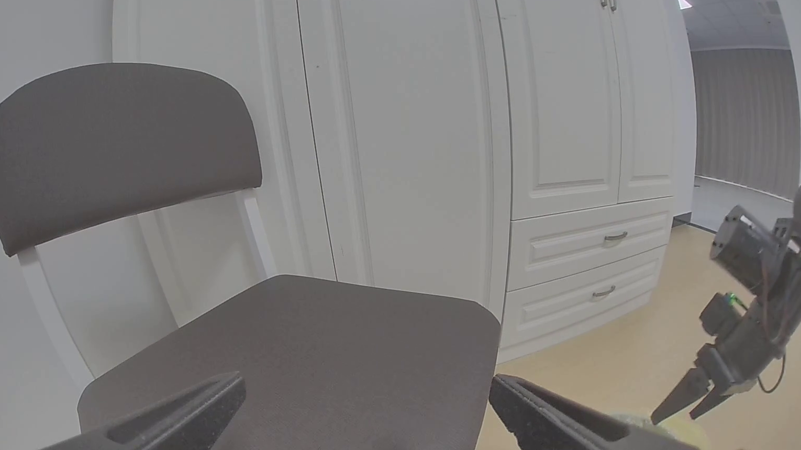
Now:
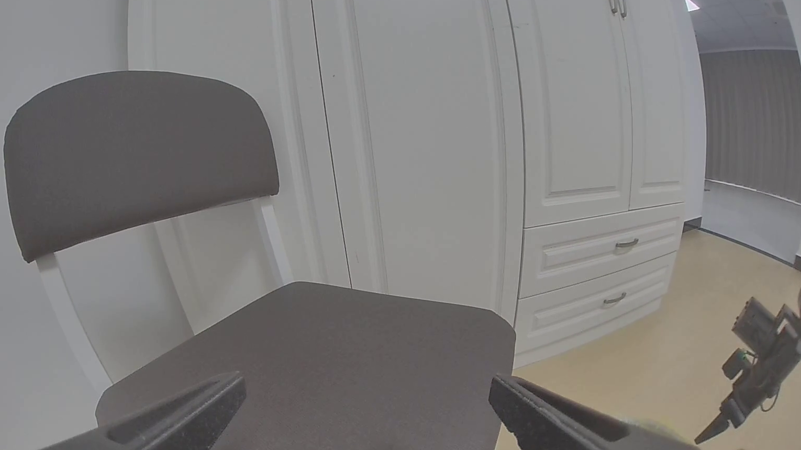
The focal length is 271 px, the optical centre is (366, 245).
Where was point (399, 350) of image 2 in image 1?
[380, 342]
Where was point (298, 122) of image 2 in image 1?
[282, 113]
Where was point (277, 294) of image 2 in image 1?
[261, 287]
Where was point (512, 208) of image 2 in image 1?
[499, 200]
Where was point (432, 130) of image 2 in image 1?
[417, 121]
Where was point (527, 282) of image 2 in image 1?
[515, 275]
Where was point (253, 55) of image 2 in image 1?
[237, 47]
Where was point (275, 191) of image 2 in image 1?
[258, 183]
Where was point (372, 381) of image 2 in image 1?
[352, 373]
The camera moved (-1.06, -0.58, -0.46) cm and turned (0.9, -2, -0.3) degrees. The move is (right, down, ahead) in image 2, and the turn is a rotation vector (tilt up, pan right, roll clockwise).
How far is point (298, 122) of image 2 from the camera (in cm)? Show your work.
In image 1: (282, 113)
Lens distortion: too large to triangulate
Depth by eye ≈ 45.9 cm
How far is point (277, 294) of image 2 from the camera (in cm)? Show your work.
In image 1: (261, 287)
Lens distortion: small
Without the rotation = (261, 287) rotated by (-0.9, 2, 0.3) degrees = (271, 290)
Disparity in x = 271 - 277 = -6 px, too small to triangulate
Depth by eye ≈ 42.5 cm
